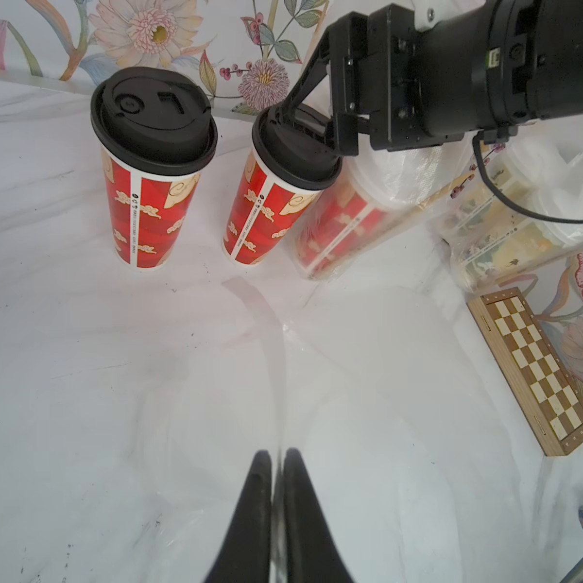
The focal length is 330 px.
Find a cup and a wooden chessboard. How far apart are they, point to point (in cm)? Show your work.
Cup: pixel (155, 128), depth ≈ 21.9 cm
Wooden chessboard: pixel (560, 418), depth ≈ 49.9 cm
Gap in the image plane ≈ 59.0 cm
Depth gap = 49.9 - 21.9 = 28.0 cm
Distance = √(gap in the image plane² + depth gap²) = √(59.0² + 28.0²) = 65.3 cm
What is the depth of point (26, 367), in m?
0.286
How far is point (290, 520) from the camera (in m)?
0.069
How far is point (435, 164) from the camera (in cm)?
29.6
